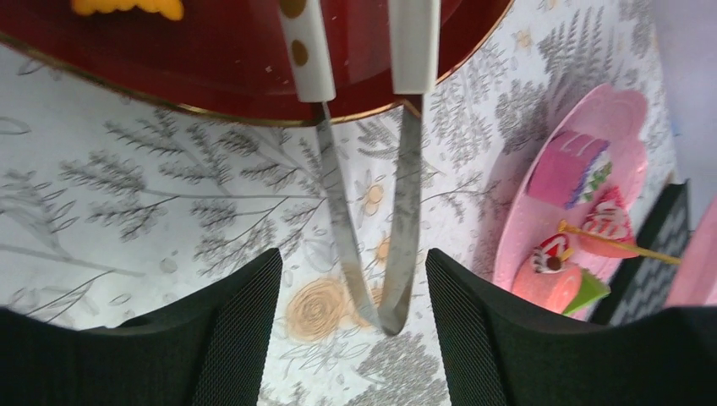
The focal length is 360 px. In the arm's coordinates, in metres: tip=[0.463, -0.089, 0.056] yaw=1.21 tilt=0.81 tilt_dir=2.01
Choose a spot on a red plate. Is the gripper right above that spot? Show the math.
Red plate: pixel (202, 63)
Going straight down, the gripper lands at: (305, 222)
Gap right in the picture ≈ -0.042 m
Gap up in the picture ≈ 0.073 m
Picture right, in the arm's axes = (cos(yaw), sin(yaw)) = (cos(1.21), sin(1.21)) = (0.353, 0.936)
Picture up, in the arm's axes = (-sin(yaw), cos(yaw)) = (-0.936, 0.353)
Move = gap right · picture right + gap up · picture up = -0.042 · (0.353, 0.936) + 0.073 · (-0.936, 0.353) = (-0.083, -0.014) m
Target = tip + move = (0.463, -0.089) + (-0.083, -0.014) = (0.380, -0.103) m
Length of the move = √((-0.083)² + (-0.014)²) = 0.084 m
Lined up (within 0.02 m)? 0.084 ≥ 0.02, so no
